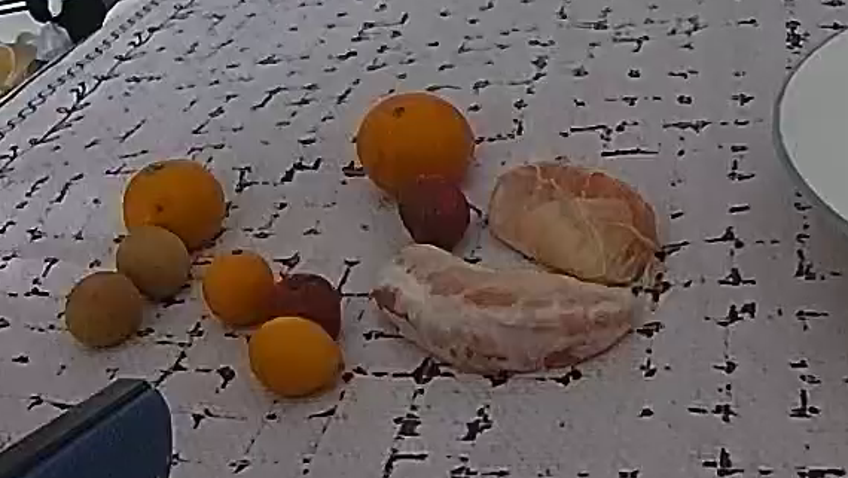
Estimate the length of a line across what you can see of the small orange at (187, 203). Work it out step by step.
Real size ≈ 3.8 cm
Endpoints: (128, 184), (223, 215)
Size in the image = √((223 − 128)² + (215 − 184)²) = 100 px
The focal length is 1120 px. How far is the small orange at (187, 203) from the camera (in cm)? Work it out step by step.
Distance from the camera = focal length × real size ÷ size in the image = 1120 × 3.8 ÷ 100 = 42.6 cm
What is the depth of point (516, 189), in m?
0.38
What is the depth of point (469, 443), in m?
0.29
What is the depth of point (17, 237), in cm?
43.6
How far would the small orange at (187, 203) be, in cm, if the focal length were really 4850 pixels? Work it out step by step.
Distance from the camera = focal length × real size ÷ size in the image = 4850 × 3.8 ÷ 100 = 184.3 cm
